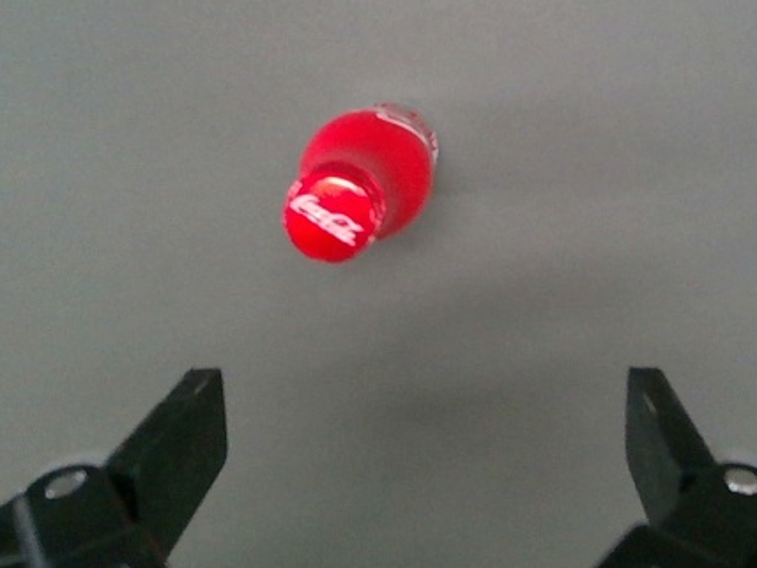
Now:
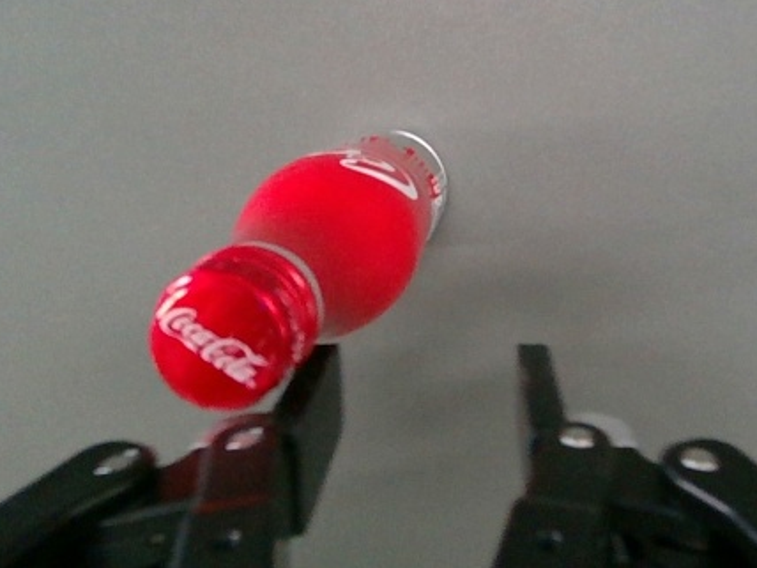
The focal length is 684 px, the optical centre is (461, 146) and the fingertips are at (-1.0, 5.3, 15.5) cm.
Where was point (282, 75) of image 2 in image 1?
[303, 56]
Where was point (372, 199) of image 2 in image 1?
[400, 136]
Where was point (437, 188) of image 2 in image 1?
[434, 143]
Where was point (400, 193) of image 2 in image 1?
[419, 140]
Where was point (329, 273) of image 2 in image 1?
[388, 184]
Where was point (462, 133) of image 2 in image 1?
[451, 102]
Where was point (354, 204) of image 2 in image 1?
[390, 139]
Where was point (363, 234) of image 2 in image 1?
[399, 160]
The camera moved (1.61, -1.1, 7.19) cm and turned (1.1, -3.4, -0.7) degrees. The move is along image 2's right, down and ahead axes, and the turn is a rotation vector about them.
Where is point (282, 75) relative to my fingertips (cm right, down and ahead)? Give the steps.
Same point in image 1: (303, 56)
Lens distortion: small
With the camera's turn undone = (303, 56) rotated by (-1.1, 3.4, 0.7) degrees = (347, 69)
Shift in x = 347 - 282 = 65 px
Pixels from centre = 347 - 461 = -114 px
Depth = (focal length × move right - pixels from centre × move ahead) / shift = (684 × 1.61 - (-114) × 7.19) / 65 = (1101.24 - (-819.66)) / 65 = 1920.9 / 65 = 29.6 cm
Right of the camera = (x - centre x) × depth / focal length = (282 - 461) × 29.6 / 684 = -7.7 cm
Down from the camera = (y - centre y) × depth / focal length = (75 - 146) × 29.6 / 684 = -3.1 cm
Offset = (right, down, depth) - fingertips = (-7.7, -3.1, 29.6) - (-1.0, 5.3, 15.5) = (-6.7, -8.4, 14.1) cm
Between the fingers? no
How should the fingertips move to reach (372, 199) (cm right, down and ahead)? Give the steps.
Same point in image 1: (400, 136)
Lens distortion: small
With the camera's turn undone = (400, 136) rotated by (-1.1, 3.4, 0.7) degrees = (441, 149)
Shift in x = 441 - 372 = 69 px
Pixels from centre = 441 - 461 = -20 px
Depth = (focal length × move right - pixels from centre × move ahead) / shift = (684 × 1.61 - (-20) × 7.19) / 69 = (1101.24 - (-143.8)) / 69 = 1245.04 / 69 = 18.0 cm
Right of the camera = (x - centre x) × depth / focal length = (372 - 461) × 18.0 / 684 = -2.3 cm
Down from the camera = (y - centre y) × depth / focal length = (199 - 146) × 18.0 / 684 = 1.4 cm
Offset = (right, down, depth) - fingertips = (-2.3, 1.4, 18.0) - (-1.0, 5.3, 15.5) = (-1.3, -3.9, 2.5) cm
Between the fingers? no
